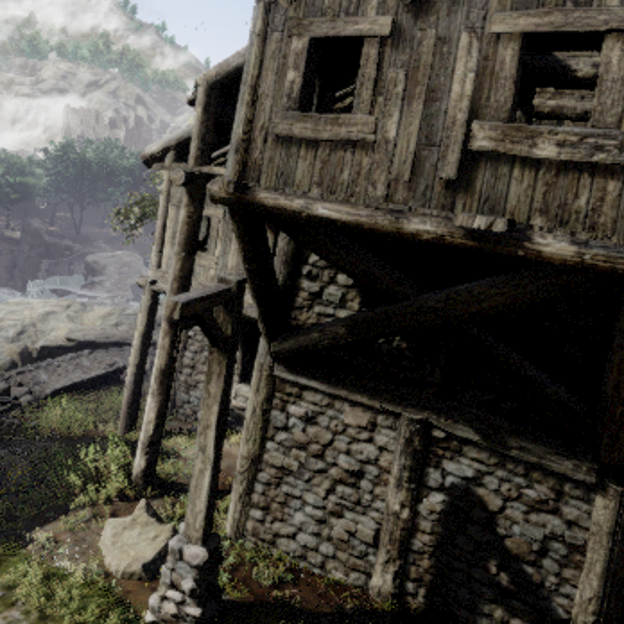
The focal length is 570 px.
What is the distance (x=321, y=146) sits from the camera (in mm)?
6776

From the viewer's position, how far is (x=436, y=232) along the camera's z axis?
20.6 feet

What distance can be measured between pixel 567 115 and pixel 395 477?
975 cm

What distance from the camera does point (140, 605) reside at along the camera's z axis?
8.57 metres

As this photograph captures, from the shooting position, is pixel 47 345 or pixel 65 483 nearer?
pixel 65 483

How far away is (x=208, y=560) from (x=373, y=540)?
8.59 ft

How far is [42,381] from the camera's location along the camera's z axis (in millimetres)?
18637

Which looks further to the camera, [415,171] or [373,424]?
[373,424]

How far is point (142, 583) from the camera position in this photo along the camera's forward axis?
901cm

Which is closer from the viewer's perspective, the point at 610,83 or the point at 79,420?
the point at 610,83

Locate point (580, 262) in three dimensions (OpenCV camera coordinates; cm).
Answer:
(245, -52, 581)

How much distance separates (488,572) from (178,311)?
19.0ft

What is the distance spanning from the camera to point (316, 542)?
32.4ft

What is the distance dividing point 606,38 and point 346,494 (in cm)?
705

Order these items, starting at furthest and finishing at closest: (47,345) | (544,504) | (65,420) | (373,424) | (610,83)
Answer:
(47,345) > (65,420) > (373,424) > (544,504) > (610,83)

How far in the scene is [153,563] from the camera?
30.3 feet

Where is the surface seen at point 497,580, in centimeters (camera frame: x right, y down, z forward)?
(236, 346, 884)

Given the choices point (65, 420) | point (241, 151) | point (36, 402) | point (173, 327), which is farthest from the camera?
point (36, 402)

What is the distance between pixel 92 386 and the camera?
1967cm

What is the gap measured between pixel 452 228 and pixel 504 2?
2.38m

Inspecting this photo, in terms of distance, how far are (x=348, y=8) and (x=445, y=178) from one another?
237 cm

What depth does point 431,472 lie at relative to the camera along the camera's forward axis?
9.01 m

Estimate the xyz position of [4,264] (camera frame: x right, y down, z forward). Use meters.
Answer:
(-27.82, -4.24, 48.28)
